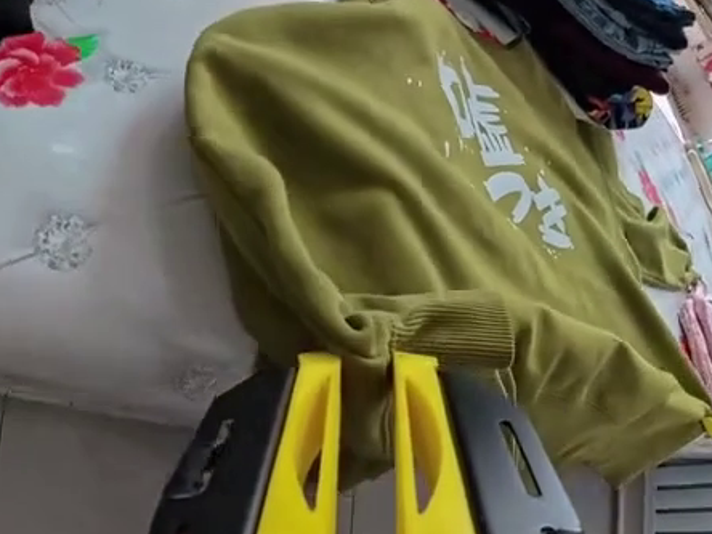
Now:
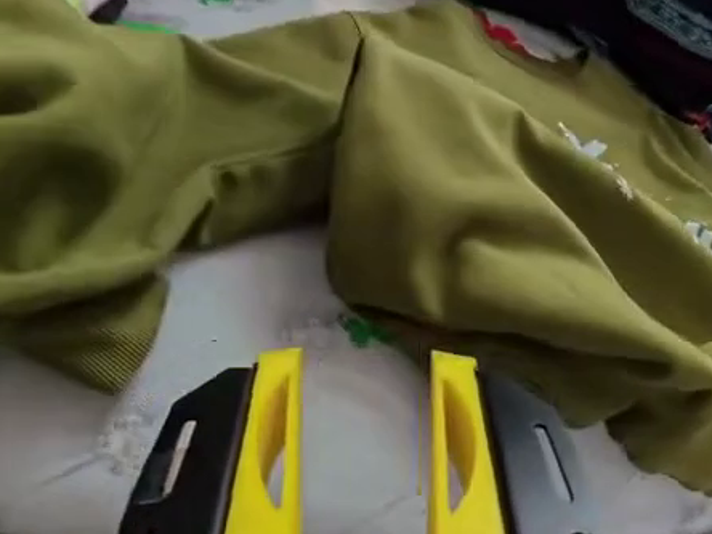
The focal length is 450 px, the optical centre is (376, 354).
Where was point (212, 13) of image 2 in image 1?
out of view
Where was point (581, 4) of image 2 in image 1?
out of view
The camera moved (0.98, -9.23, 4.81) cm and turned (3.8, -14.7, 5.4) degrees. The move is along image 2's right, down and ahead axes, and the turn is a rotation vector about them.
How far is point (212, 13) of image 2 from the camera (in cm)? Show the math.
In image 1: out of view, so can't triangulate
Depth ≈ 38.7 cm
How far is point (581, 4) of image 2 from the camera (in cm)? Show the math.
In image 1: out of view, so can't triangulate
Depth ≈ 57.8 cm
